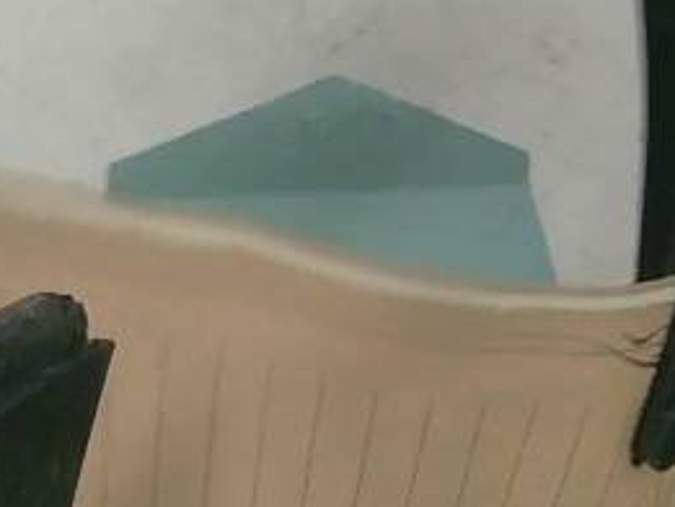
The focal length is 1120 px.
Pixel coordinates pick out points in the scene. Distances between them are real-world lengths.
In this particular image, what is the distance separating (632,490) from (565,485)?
0.02 metres

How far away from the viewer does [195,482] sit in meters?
0.24

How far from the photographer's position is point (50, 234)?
0.700ft

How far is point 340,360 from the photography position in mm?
227

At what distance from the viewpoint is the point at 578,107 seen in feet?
2.07

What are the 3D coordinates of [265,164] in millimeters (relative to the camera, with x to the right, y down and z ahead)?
(-34, -45, 560)

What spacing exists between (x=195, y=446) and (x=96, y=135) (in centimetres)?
33.6

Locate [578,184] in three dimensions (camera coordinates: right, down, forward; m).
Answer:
(0.134, -0.038, 0.607)

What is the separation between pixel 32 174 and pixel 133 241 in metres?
0.33

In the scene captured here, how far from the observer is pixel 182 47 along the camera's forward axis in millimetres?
577

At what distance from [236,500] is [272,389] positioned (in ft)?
0.10

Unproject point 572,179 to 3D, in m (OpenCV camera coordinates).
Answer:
(0.131, -0.041, 0.607)

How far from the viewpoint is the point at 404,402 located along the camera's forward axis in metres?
0.23

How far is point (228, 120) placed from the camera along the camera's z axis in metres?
0.57

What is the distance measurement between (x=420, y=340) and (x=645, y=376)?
56mm

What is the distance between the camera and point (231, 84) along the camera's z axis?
0.58 meters

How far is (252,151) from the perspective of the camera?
0.56m
